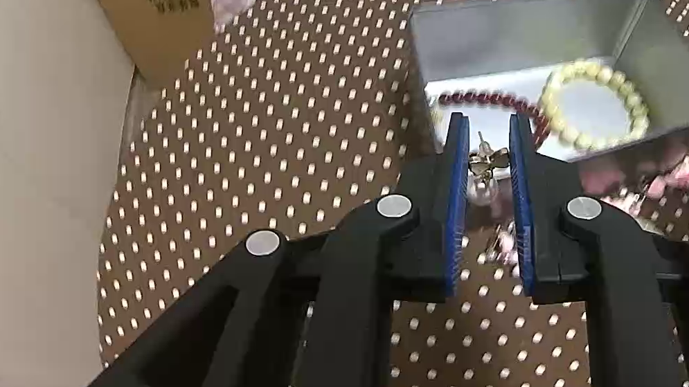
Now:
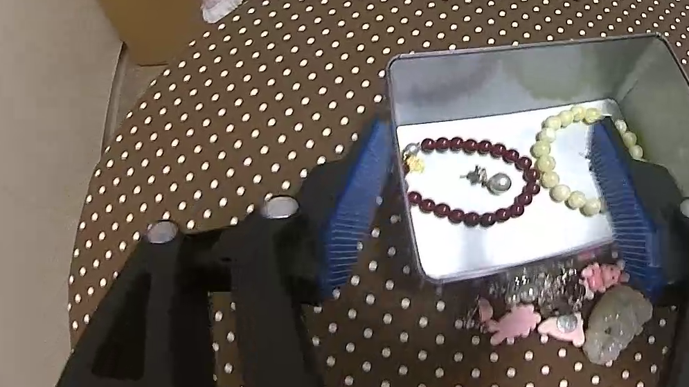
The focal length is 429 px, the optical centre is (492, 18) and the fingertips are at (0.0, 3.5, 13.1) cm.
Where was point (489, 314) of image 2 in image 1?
[509, 244]
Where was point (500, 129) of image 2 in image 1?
[510, 83]
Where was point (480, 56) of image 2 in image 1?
[486, 13]
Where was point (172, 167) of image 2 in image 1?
[199, 159]
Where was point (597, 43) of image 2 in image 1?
out of view
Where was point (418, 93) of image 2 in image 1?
[433, 52]
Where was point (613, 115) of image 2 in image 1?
[611, 68]
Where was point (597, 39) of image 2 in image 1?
out of view
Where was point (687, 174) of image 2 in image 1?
[685, 116]
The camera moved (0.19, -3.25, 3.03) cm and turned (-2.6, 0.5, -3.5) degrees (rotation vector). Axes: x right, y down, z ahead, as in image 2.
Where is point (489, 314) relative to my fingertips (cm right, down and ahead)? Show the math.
Same point in image 1: (509, 244)
Lens distortion: too large to triangulate
Depth by eye: about 16.5 cm
Right of the camera: about -0.1 cm
Down from the camera: about 13.8 cm
From the fingertips = (right, down, depth) - fingertips = (-0.1, 13.8, 16.5) - (0.0, 3.5, 13.1) = (-0.1, 10.3, 3.4) cm
Between the fingers? no
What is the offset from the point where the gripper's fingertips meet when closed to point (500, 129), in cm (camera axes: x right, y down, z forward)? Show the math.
Same point in image 1: (510, 83)
Lens distortion: small
Without the rotation = (510, 83) rotated by (2.6, -0.5, 3.5) degrees = (503, 64)
Disparity in y = 64 - 129 = -65 px
Pixels from centre = 64 - 18 = 46 px
Depth = (focal length * move down - pixels from centre * move ahead) / disparity = (429 * (-3.25) - 46 * 3.03) / (-65) = (-1394.25 - 139.38) / (-65) = -1533.63 / (-65) = 23.6 cm
Right of the camera = (x - centre x) * depth / focal length = (500 - 492) * 23.6 / 429 = 0.4 cm
Down from the camera = (y - centre y) * depth / focal length = (129 - 18) * 23.6 / 429 = 6.1 cm
From the fingertips = (right, down, depth) - fingertips = (0.4, 6.1, 23.6) - (0.0, 3.5, 13.1) = (0.4, 2.6, 10.5) cm
Between the fingers? no
